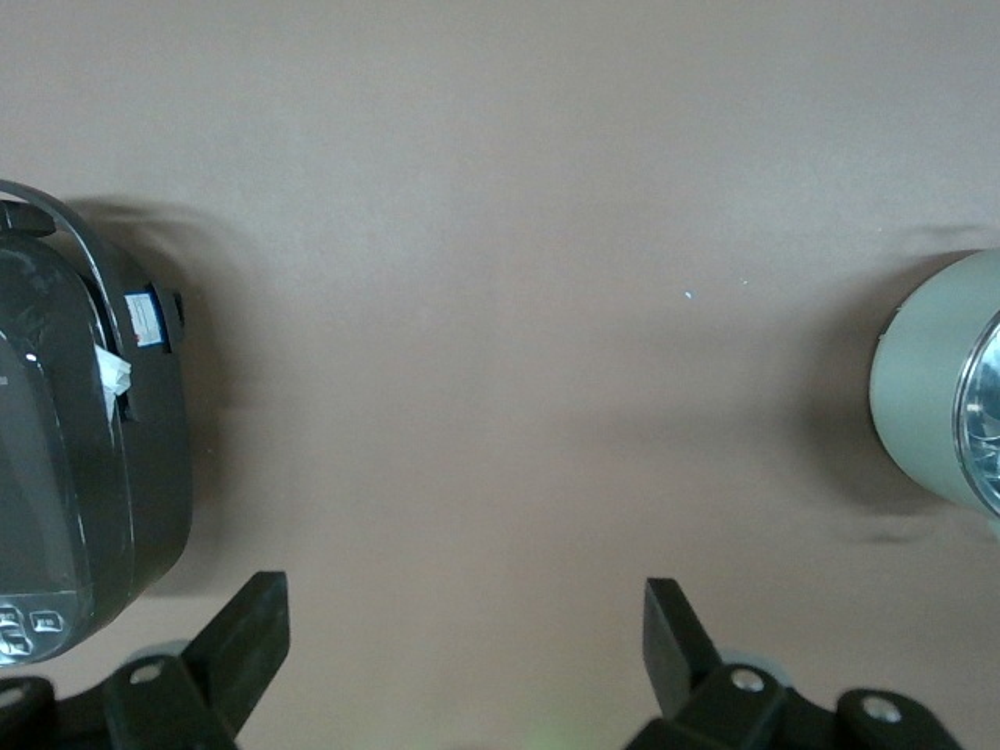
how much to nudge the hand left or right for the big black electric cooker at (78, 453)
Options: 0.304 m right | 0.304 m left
0.304 m left
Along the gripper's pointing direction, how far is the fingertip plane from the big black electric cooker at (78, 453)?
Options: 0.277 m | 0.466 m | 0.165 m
0.277 m
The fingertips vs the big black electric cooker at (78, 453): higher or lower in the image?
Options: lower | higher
lower
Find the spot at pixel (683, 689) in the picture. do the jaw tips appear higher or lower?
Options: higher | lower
higher
